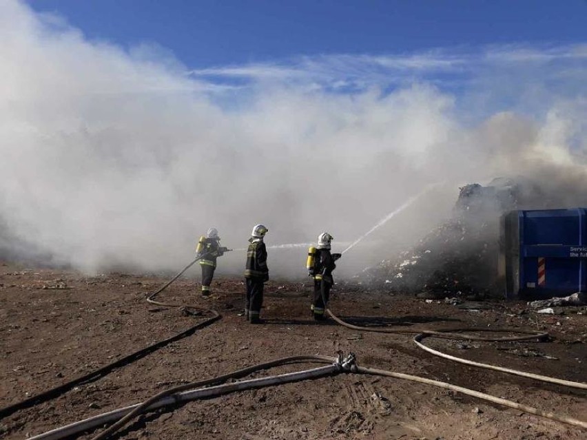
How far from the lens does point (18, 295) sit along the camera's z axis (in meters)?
9.77

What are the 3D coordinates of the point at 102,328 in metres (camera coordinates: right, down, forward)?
(-2.70, 1.54, 7.19)

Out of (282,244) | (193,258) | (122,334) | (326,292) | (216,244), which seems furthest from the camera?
(282,244)

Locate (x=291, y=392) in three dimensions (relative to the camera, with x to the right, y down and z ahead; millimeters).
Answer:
(-22, 1577, 4660)

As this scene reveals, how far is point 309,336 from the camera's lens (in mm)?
6918

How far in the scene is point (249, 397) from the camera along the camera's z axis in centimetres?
449

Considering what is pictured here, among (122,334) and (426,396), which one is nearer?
(426,396)

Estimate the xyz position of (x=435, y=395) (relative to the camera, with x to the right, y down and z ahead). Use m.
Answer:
(1.28, 1.58, 4.57)

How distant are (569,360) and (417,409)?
2.74 m

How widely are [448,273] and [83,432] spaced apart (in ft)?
30.7

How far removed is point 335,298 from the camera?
10234 millimetres

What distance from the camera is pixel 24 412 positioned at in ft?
13.5

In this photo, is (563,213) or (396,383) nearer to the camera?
(396,383)

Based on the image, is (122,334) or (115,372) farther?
(122,334)

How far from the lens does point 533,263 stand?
31.2 ft

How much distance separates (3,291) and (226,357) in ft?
22.2

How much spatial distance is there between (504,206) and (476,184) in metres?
1.06

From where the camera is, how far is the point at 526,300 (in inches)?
381

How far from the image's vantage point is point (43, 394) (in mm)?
4379

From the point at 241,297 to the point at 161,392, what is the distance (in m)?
5.97

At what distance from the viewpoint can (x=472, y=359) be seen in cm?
592

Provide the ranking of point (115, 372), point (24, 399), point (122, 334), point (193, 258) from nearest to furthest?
point (24, 399) < point (115, 372) < point (122, 334) < point (193, 258)

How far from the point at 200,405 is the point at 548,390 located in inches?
126
